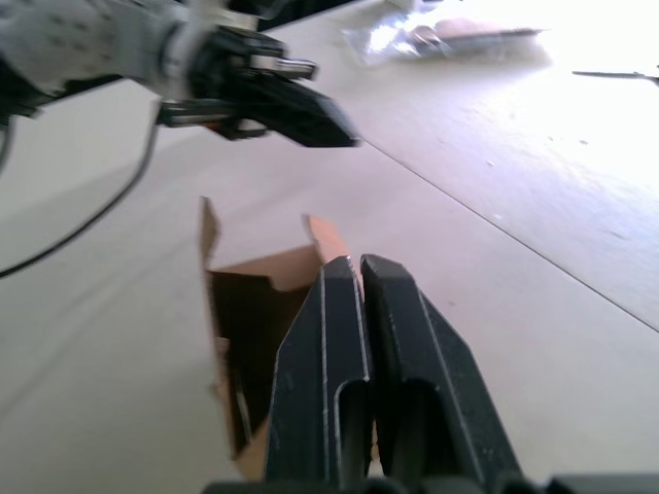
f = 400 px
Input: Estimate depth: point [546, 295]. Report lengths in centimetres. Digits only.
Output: 25.7
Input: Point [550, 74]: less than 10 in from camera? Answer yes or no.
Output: No
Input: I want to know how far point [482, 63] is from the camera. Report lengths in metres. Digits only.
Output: 0.499
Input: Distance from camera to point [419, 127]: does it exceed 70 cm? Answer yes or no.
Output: No
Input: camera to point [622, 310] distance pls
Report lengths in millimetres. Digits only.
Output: 241
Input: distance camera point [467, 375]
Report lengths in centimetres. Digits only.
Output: 6.3
